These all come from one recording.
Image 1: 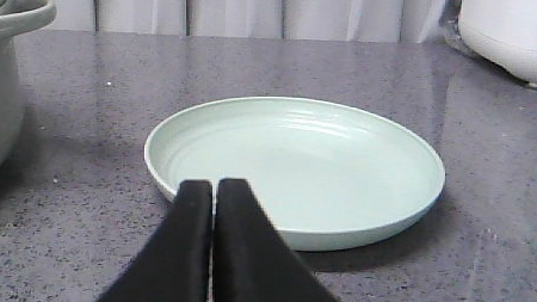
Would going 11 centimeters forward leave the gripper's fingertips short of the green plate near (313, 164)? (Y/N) Y.
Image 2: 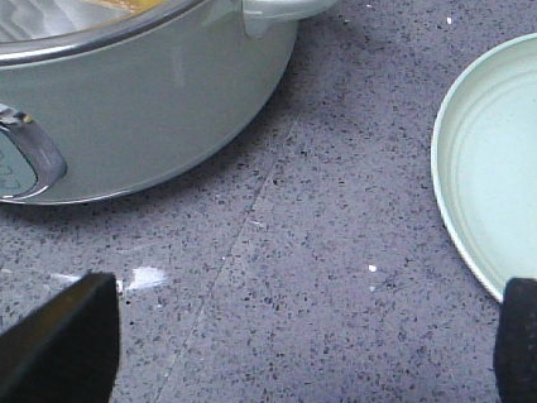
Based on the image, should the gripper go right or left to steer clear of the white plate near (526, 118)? left
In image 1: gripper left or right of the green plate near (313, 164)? left
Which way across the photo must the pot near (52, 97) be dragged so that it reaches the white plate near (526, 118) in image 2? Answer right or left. right
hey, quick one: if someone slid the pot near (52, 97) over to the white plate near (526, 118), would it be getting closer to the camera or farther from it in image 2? farther
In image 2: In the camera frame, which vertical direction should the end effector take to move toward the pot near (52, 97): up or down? up
